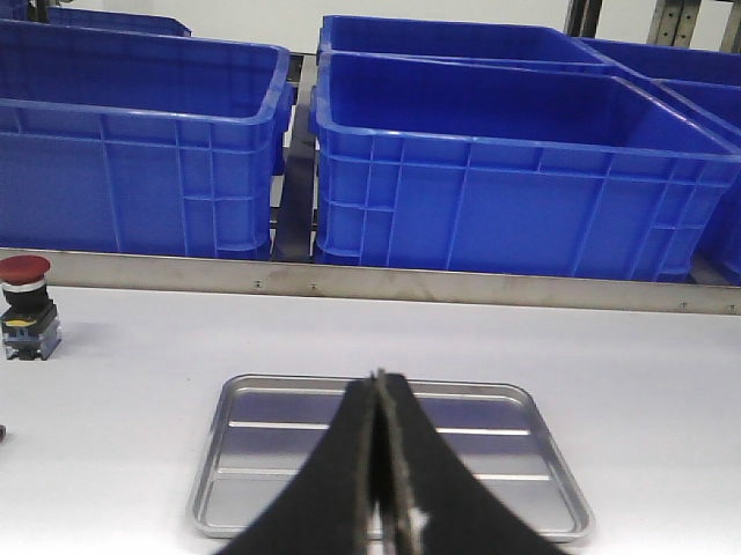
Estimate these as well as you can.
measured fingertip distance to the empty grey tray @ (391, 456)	1.3 in
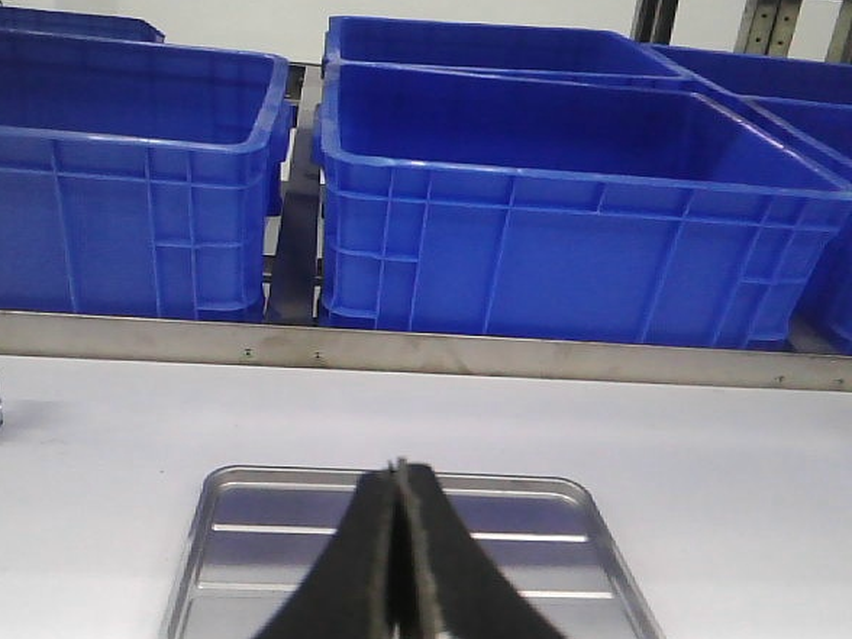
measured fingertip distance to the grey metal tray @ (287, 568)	11.1 in
